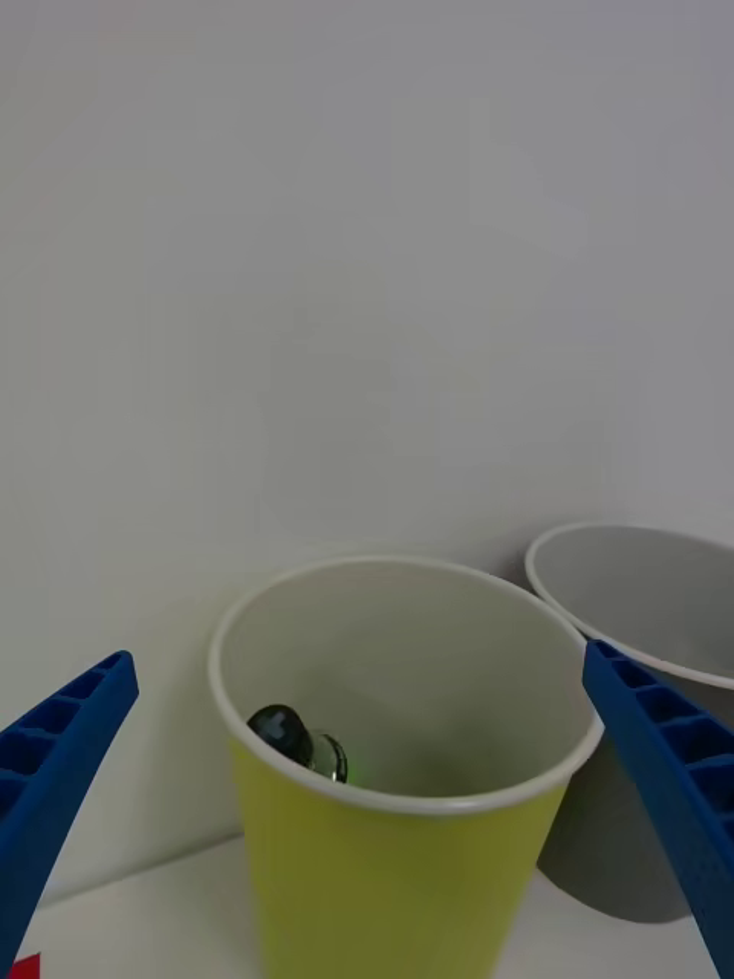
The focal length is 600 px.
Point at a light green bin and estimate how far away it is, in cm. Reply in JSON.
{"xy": [383, 872], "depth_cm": 26.4}
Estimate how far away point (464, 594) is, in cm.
40.5
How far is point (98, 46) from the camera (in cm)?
27.1
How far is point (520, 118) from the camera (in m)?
0.376
